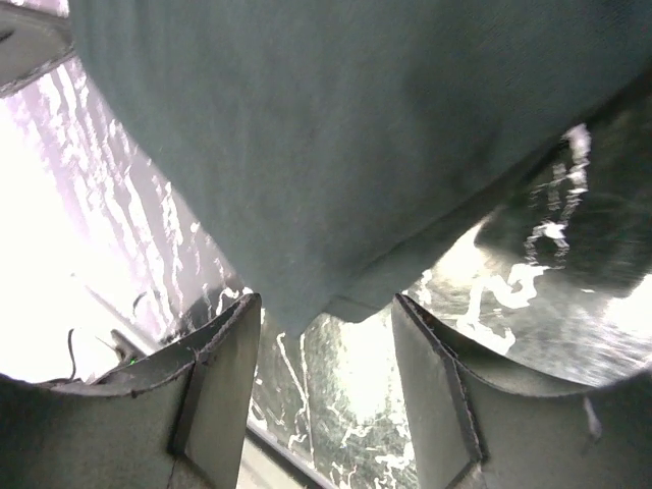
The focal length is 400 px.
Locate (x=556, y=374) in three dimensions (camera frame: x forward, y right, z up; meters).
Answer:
(0.157, 0.090, -0.050)

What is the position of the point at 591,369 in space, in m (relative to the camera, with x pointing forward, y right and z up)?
(0.148, 0.098, -0.045)

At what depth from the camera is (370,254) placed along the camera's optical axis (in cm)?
17.5

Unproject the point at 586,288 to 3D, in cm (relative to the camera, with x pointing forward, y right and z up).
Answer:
(13.8, 8.9, -1.4)

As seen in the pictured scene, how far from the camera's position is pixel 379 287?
7.51 inches

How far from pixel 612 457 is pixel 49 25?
308 mm

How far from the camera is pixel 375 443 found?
0.262 metres

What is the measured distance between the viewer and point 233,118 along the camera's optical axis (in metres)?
0.192

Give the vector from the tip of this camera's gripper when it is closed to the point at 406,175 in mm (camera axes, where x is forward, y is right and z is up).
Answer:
(2, 31, 47)

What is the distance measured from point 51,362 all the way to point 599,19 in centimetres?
95.8

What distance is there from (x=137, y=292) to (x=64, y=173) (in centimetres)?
17.7

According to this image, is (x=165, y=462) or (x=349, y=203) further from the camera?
(x=349, y=203)

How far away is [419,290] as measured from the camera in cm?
18.9

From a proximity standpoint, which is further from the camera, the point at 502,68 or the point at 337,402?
the point at 337,402

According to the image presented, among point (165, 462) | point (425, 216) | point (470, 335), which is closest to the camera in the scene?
point (165, 462)

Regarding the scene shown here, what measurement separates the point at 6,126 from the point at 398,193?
0.694 m

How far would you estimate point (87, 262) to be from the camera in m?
0.582

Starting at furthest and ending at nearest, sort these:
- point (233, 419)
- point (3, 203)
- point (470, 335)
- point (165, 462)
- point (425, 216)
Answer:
1. point (3, 203)
2. point (470, 335)
3. point (425, 216)
4. point (233, 419)
5. point (165, 462)

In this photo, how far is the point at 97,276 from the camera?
576mm

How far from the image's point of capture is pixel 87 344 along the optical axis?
73.5 cm

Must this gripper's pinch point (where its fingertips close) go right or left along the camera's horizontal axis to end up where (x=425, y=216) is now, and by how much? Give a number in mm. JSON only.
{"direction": "right", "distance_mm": 39}

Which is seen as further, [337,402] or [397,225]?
[337,402]

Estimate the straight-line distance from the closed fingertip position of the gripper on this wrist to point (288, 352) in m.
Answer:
0.155

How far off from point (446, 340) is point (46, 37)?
0.277m

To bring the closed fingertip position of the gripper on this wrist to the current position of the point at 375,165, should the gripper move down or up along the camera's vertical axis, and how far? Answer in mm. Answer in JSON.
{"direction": "up", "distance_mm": 52}

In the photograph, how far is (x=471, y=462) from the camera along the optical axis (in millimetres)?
69
